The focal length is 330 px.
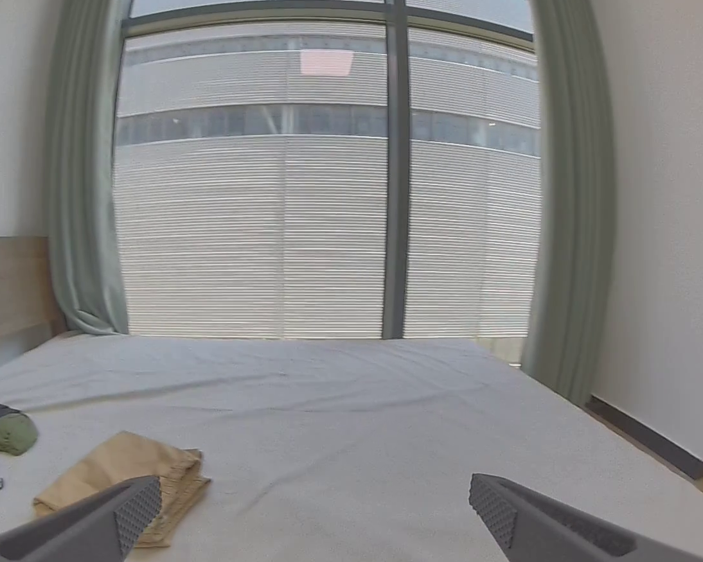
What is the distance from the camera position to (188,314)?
59.08 inches

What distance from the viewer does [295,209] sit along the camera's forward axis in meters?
1.560

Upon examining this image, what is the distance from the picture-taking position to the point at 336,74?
153.5 centimetres

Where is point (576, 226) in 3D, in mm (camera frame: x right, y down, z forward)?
(1108, -282, 1485)

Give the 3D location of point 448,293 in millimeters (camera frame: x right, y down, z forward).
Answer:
(478, 55, 1618)

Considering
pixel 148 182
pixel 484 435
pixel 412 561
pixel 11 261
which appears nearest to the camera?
pixel 412 561

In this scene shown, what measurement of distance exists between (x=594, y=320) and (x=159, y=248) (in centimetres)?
219.8

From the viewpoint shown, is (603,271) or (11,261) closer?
(11,261)

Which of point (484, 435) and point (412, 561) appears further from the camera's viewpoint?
point (484, 435)

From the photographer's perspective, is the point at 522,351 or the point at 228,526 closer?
the point at 228,526

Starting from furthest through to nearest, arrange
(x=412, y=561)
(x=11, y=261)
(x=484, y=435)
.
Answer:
1. (x=11, y=261)
2. (x=484, y=435)
3. (x=412, y=561)

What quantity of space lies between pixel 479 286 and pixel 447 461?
3.904ft

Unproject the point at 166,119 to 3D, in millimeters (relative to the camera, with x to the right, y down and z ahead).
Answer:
(-883, -811, 1406)

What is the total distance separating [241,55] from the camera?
4.751 feet

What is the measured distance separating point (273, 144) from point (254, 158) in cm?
11.2

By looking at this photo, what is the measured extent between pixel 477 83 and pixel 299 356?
1625 mm

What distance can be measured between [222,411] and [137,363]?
50.9 centimetres

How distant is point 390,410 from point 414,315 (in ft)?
2.728

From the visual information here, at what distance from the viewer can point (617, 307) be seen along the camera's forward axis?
1444 millimetres

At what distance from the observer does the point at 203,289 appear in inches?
59.33

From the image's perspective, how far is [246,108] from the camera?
1.477 meters

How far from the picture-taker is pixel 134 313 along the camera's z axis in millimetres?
1443

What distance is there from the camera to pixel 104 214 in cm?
126.4
